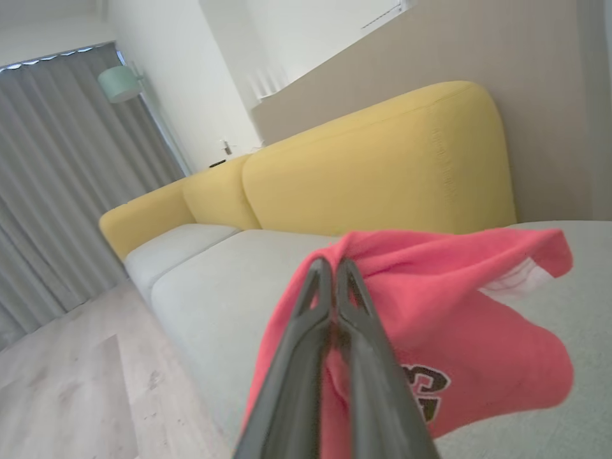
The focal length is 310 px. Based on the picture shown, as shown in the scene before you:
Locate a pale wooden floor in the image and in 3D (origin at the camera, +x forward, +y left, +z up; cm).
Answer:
(51, 382), at (167.2, 135.2, -81.7)

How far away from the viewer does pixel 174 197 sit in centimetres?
253.5

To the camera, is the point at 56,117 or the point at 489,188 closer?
the point at 489,188

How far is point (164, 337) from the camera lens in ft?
5.363

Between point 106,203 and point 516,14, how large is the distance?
11.003 feet

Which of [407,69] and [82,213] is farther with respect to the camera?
[82,213]

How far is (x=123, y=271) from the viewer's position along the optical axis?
313.1 cm

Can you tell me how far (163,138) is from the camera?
3320mm

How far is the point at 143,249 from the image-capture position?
2.145 m

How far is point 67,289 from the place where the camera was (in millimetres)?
2902

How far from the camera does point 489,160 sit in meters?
0.736

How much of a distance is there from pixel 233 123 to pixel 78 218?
1.952 meters

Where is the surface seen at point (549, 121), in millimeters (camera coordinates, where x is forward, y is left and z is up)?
(713, -596, 267)

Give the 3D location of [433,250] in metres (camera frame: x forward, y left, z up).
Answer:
(0.119, -0.051, -0.008)

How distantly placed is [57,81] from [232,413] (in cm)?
348.6

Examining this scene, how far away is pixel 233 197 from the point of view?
169.0 centimetres

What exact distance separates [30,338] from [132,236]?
1251 mm

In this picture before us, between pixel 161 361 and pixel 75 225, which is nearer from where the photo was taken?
pixel 161 361
